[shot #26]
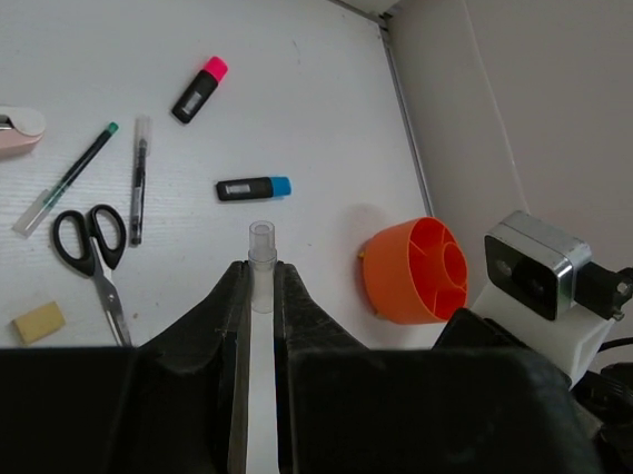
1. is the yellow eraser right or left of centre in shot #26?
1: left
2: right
1: left
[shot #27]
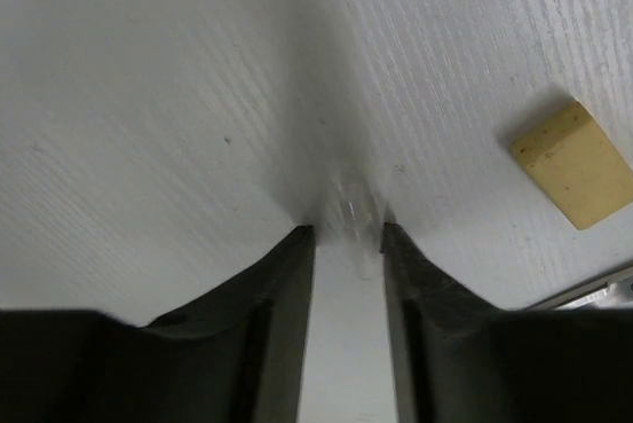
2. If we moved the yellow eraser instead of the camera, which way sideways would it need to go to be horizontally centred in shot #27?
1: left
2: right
1: left
